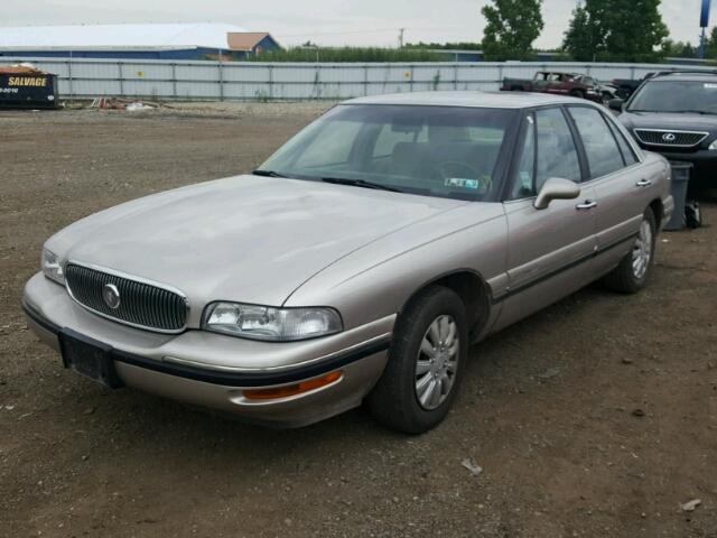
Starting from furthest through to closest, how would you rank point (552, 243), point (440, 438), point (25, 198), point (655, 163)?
point (25, 198) → point (655, 163) → point (552, 243) → point (440, 438)

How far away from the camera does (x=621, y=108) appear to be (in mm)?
11102

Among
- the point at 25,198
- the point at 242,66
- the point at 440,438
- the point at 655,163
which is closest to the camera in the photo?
the point at 440,438

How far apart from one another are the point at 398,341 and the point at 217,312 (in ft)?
2.74

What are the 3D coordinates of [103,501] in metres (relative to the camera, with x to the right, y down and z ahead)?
(-1.03, 0.94, 3.00)

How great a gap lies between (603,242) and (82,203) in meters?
6.40

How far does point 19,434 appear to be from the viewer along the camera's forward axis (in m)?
3.54

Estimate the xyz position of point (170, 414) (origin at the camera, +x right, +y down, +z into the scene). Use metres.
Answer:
(-0.94, 0.73, 3.72)

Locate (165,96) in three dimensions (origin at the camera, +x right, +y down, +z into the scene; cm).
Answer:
(-878, -781, 3366)

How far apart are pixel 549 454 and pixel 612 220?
84.3 inches

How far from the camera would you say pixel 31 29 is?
70.9 m

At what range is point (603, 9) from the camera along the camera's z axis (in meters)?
56.1

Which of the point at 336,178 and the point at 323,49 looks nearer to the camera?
the point at 336,178

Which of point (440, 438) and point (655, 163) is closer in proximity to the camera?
point (440, 438)

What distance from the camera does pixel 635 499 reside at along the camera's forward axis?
10.1 feet

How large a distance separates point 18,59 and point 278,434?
3307 centimetres

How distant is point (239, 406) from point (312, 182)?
1.83 m

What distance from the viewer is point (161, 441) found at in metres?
3.47

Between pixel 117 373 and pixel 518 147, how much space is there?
97.3 inches

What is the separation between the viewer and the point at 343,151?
465cm

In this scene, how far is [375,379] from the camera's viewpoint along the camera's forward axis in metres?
3.22

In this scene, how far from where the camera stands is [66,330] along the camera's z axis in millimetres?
3258

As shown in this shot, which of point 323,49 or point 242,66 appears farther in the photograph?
point 323,49
